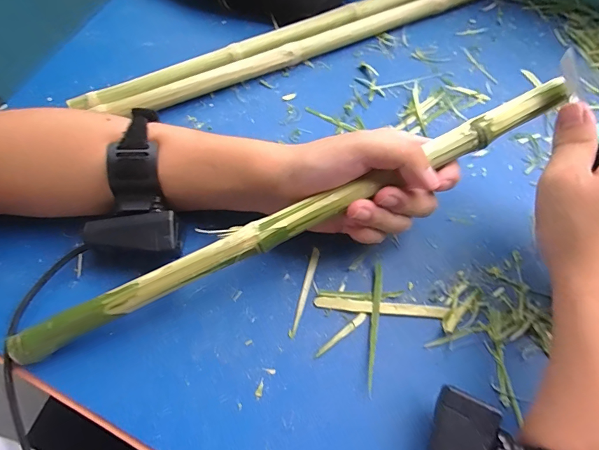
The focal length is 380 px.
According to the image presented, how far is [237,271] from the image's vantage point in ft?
0.987

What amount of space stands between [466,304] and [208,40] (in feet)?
1.247

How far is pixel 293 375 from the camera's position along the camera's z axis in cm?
27.0

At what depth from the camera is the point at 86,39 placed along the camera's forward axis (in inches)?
16.24

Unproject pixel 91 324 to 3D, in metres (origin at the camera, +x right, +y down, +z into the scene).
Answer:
(-0.143, 0.068, 0.251)

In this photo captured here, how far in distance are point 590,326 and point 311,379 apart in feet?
0.540

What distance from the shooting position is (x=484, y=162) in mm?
366

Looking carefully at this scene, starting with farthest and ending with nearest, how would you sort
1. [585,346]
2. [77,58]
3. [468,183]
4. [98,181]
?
[77,58], [468,183], [98,181], [585,346]

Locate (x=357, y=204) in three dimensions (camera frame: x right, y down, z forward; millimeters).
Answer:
(38, -13, 259)

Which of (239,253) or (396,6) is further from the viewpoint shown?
(396,6)

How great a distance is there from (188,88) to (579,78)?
402 millimetres

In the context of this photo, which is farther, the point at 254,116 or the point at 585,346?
the point at 254,116

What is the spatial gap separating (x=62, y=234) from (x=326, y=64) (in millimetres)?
310

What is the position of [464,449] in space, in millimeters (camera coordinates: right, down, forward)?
(92, 126, 224)

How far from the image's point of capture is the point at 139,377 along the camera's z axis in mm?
264

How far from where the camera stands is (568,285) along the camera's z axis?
23.0cm

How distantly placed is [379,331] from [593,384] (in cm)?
12.0

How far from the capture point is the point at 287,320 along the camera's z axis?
288 millimetres

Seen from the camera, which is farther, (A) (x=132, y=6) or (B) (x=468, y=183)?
(A) (x=132, y=6)

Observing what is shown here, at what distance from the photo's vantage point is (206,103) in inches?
15.05

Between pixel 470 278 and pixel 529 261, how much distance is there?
0.172ft

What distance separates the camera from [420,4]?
0.439 m

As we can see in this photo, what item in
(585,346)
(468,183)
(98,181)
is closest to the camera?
(585,346)
